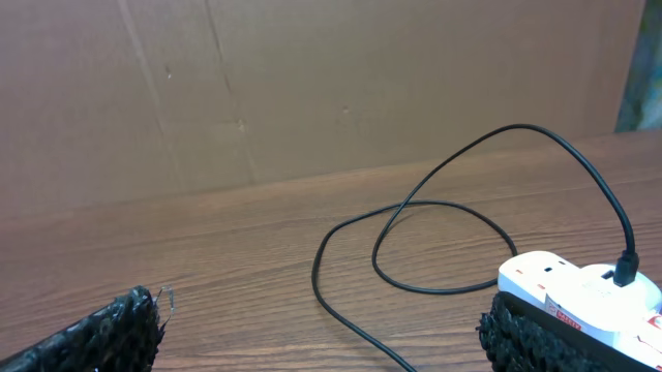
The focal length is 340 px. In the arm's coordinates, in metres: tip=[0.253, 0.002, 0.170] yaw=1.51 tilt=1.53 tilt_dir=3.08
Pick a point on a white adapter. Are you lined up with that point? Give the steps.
White adapter: pixel (612, 311)
Spot straight below the gripper: below the picture
Gap right in the picture ≈ 0.173 m
Gap up in the picture ≈ 0.094 m
Picture right, in the arm's axes = (cos(yaw), sin(yaw)) = (cos(1.51), sin(1.51)) = (0.061, 0.998)
Picture up, in the arm's axes = (-sin(yaw), cos(yaw)) = (-0.998, 0.061)
Move = gap right × picture right + gap up × picture up = 0.173 × (0.061, 0.998) + 0.094 × (-0.998, 0.061) = (-0.083, 0.178) m
Target = tip + move = (0.253, 0.002) + (-0.083, 0.178) = (0.170, 0.180) m
Distance to move = √((-0.083)² + 0.178²) = 0.196 m
Lined up (within 0.02 m)? 0.196 ≥ 0.02, so no
